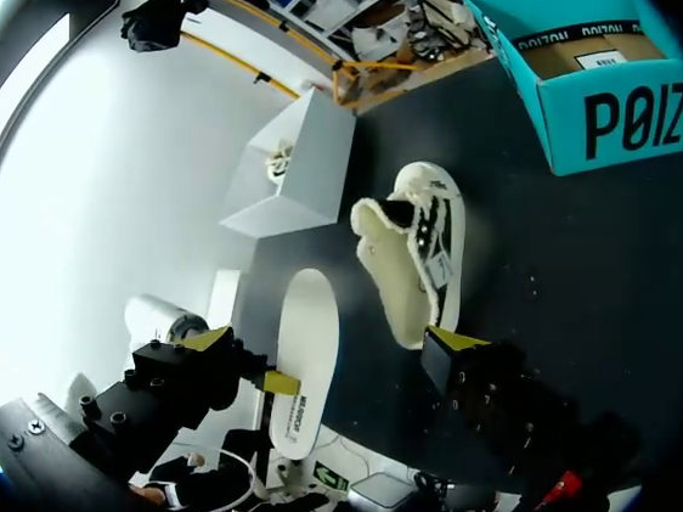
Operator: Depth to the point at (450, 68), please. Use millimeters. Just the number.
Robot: 1192
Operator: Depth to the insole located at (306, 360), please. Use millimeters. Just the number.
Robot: 272
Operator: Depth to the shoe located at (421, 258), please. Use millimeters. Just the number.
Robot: 258
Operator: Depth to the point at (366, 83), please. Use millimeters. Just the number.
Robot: 1816
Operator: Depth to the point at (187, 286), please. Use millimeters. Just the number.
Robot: 1327
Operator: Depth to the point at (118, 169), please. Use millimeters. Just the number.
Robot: 1009
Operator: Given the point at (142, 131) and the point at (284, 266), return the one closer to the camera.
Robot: point at (284, 266)
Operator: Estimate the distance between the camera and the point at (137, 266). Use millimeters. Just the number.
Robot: 1117
